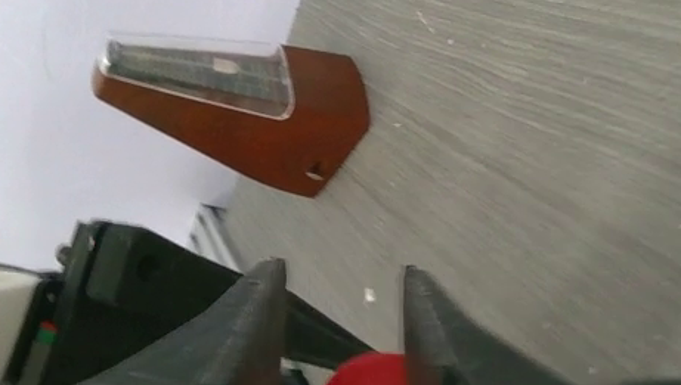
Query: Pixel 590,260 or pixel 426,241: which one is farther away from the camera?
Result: pixel 426,241
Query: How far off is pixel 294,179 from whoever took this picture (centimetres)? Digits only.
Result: 53.9
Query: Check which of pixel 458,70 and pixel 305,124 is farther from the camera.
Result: pixel 305,124
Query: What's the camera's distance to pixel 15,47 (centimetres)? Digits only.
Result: 66.7
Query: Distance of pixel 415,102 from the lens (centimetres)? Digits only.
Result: 45.9
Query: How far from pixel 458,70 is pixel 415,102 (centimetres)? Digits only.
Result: 4.7
